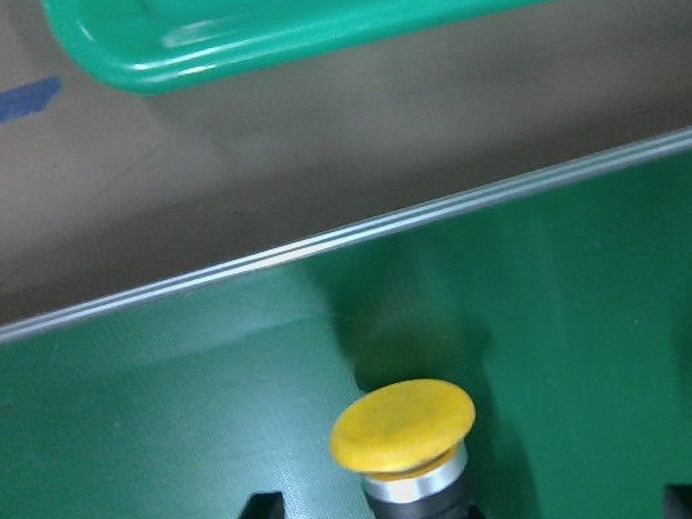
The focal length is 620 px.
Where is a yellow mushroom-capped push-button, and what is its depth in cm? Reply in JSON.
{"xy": [399, 428], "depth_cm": 16.5}
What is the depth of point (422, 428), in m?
0.165
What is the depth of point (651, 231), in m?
0.165
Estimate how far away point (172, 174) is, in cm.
23.1
